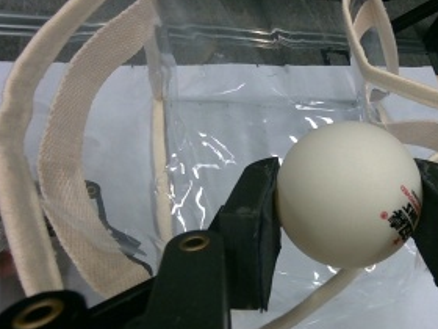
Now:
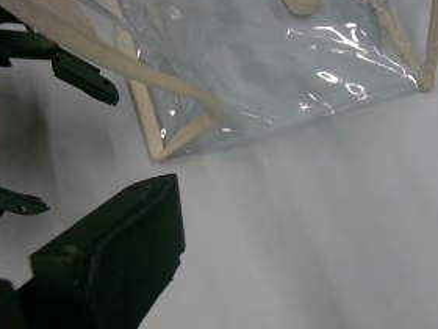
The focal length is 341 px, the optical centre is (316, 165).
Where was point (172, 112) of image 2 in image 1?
hidden
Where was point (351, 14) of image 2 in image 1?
hidden
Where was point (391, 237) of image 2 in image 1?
out of view
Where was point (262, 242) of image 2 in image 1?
out of view
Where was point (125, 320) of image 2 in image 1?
on the gripper
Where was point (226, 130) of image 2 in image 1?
hidden
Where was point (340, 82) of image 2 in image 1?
hidden
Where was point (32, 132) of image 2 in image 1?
hidden
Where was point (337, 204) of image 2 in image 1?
out of view
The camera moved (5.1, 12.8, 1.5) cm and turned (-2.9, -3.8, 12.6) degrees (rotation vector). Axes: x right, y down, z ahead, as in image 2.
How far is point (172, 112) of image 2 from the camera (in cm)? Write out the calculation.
In image 1: hidden, so can't triangulate
Depth ≈ 27.4 cm
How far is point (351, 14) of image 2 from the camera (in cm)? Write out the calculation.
In image 1: hidden, so can't triangulate
Depth ≈ 34.8 cm
